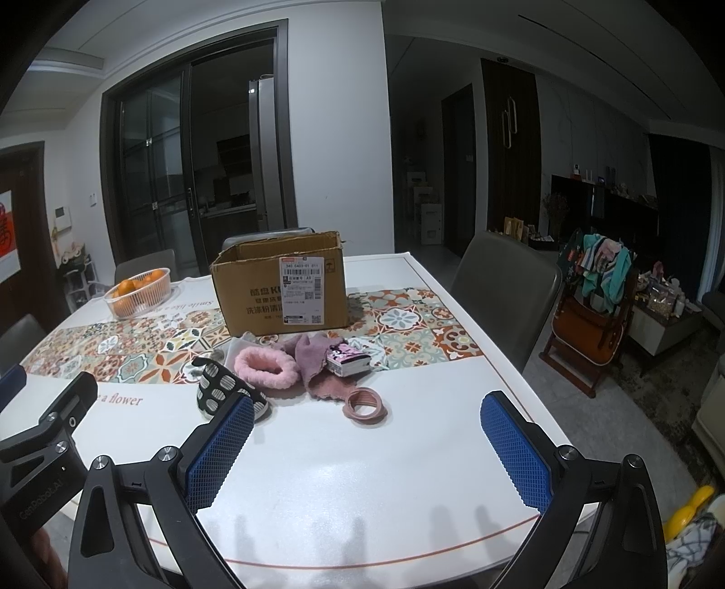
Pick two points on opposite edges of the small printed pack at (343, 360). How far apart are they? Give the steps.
True size ≈ 5.7 cm
Endpoints: (328, 353), (366, 371)
Size in the image = √((366 − 328)² + (371 − 353)²) = 42 px
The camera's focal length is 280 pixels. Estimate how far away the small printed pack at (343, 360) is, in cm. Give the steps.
Distance = focal length × true size ÷ size in the image = 280 × 5.7 ÷ 42 = 38.0 cm
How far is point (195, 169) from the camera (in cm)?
296.7
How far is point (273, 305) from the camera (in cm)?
46.3
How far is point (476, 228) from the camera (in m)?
2.73
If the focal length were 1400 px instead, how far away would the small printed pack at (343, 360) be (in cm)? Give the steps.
Distance = focal length × true size ÷ size in the image = 1400 × 5.7 ÷ 42 = 190.0 cm
